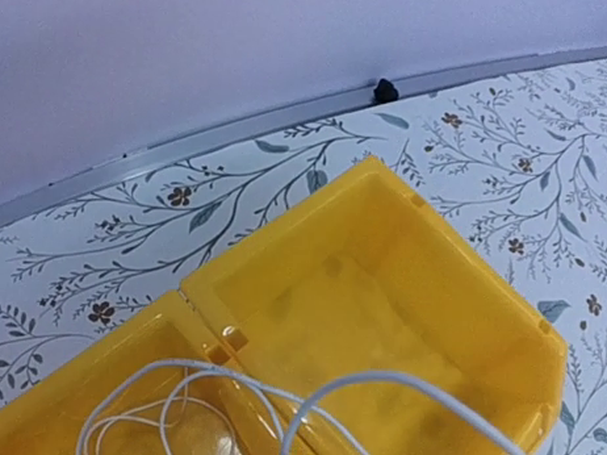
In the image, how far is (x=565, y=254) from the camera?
1.029 ft

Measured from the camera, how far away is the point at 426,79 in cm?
40.6

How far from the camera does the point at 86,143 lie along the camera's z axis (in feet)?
0.951

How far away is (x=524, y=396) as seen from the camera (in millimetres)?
213

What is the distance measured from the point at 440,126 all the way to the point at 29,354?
348 mm

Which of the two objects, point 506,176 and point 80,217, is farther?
point 506,176

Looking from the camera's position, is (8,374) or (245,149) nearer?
(8,374)

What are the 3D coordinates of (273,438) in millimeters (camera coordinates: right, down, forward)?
(-10, 77, 150)

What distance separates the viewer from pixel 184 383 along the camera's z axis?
219mm

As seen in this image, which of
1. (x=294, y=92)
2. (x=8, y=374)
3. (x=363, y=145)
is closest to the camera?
(x=8, y=374)

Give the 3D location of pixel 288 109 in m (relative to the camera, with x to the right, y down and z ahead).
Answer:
(-0.012, -0.095, 0.354)

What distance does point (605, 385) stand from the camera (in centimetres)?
25.9

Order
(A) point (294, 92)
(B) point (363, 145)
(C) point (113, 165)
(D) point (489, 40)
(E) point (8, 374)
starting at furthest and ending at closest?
(D) point (489, 40) → (A) point (294, 92) → (B) point (363, 145) → (C) point (113, 165) → (E) point (8, 374)

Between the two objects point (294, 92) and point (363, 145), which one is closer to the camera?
point (363, 145)

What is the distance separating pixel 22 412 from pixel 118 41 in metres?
0.210

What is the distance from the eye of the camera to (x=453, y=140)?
35.7 centimetres

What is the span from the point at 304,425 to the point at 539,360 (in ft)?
0.407

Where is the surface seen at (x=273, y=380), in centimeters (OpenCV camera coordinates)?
(-1.1, 5.7, 15.9)

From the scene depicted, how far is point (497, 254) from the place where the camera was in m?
0.303

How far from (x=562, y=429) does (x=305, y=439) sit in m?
0.200

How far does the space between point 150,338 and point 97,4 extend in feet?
0.604

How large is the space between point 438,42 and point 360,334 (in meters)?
0.292

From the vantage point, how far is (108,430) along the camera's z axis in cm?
20.1
